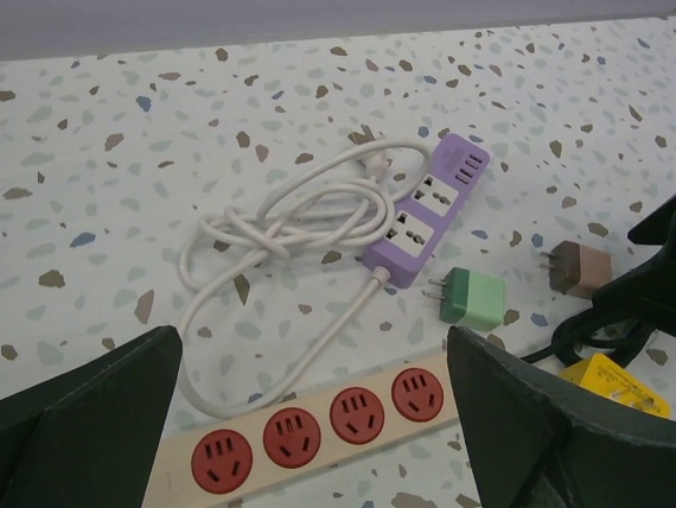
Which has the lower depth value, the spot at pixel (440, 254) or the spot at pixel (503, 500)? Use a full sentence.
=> Checking the spot at pixel (440, 254) against the spot at pixel (503, 500), the one with less depth is the spot at pixel (503, 500).
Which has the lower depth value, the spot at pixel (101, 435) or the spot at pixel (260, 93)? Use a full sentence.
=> Checking the spot at pixel (101, 435) against the spot at pixel (260, 93), the one with less depth is the spot at pixel (101, 435).
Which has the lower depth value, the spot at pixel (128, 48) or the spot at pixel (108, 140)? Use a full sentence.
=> Checking the spot at pixel (128, 48) against the spot at pixel (108, 140), the one with less depth is the spot at pixel (108, 140).
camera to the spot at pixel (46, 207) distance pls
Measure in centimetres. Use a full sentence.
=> Measured from the camera, the spot at pixel (46, 207) is 37.5 cm away.
